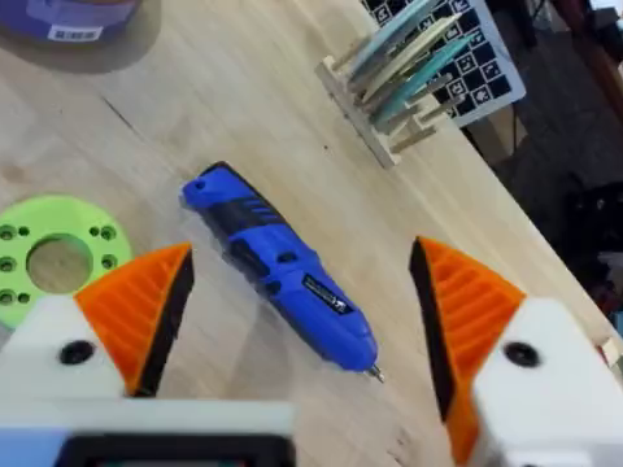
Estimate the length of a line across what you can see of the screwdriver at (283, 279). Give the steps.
Actual size ≈ 5.2 cm
Edge pixels: (265, 297), (314, 251)
Size in pixels = √((314 - 265)² + (297 - 251)²) = 67 px
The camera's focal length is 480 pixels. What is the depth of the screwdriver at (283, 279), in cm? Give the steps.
Distance from the camera = focal length × actual size / size in pixels = 480 × 5.2 / 67 = 37.3 cm
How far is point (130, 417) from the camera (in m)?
0.098
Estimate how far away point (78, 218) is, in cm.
30.4
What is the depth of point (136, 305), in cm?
14.4
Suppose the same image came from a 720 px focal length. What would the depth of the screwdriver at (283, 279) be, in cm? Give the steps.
Distance from the camera = focal length × actual size / size in pixels = 720 × 5.2 / 67 = 55.9 cm
